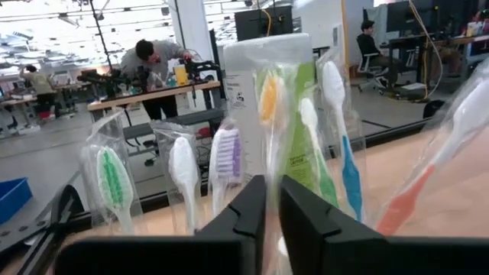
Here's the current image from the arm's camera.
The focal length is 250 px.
**How far would my fingertips travel in a straight line to get to the wrapped toothbrushes at (183,168)?**
approx. 5.6 centimeters

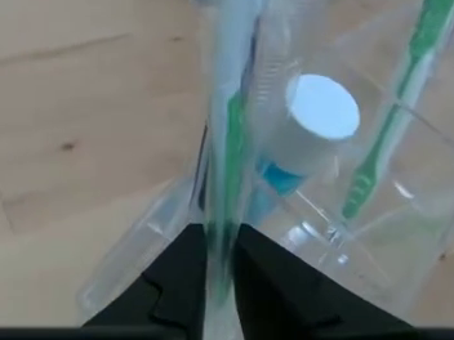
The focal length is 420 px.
**How far would my fingertips travel in a straight line to get to the handle?**
approx. 1.0 centimeters

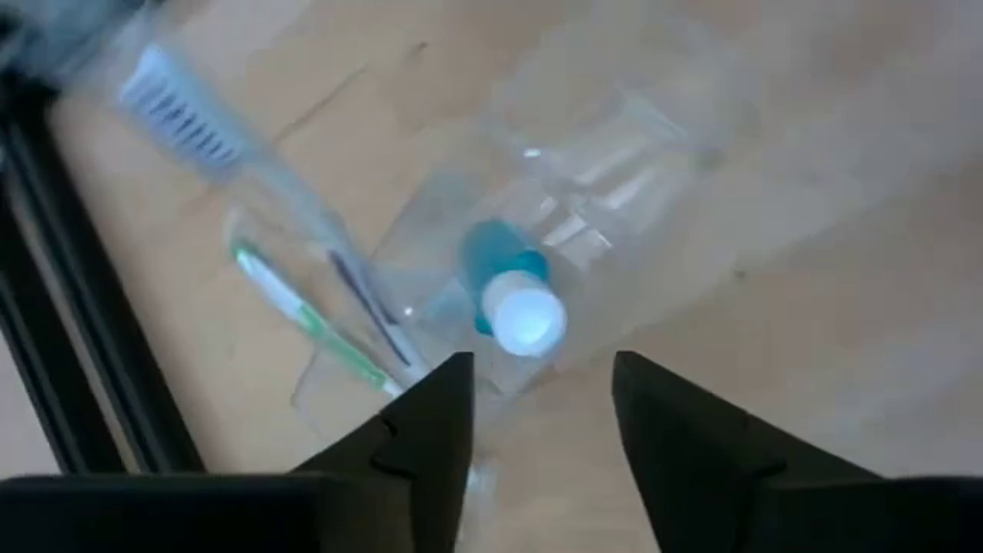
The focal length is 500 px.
**How far would my fingertips travel in a straight line to get to the cup at (529,245)?**
approx. 13.4 centimeters

